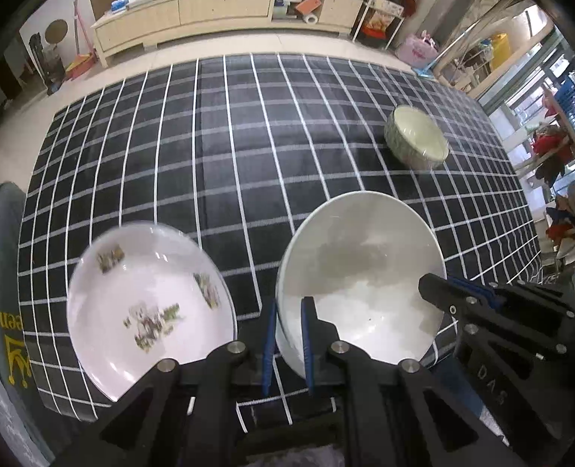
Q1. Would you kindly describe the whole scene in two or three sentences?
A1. A table is covered with a dark cloth marked by a grid of white lines. A black gripper holds a plain white dish at the front, with a white dish bearing small brownish motifs to the left and a small white cup towards the top right. Various household items are cluttered around the edges of the table.

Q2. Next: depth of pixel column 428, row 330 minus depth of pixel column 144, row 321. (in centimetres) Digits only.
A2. -4.7

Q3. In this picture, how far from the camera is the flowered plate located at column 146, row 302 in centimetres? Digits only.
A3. 18.8

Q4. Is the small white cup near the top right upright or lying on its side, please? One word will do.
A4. Sideways

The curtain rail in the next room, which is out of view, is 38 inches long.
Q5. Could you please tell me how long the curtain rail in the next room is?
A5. 38 inches

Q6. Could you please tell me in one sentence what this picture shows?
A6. A black gripper is holding a plain white dish over a table with a dark checked cloth, with a patterned white dish and a small white cup nearby.

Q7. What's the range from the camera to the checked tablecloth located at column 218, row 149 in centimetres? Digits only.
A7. 25.7

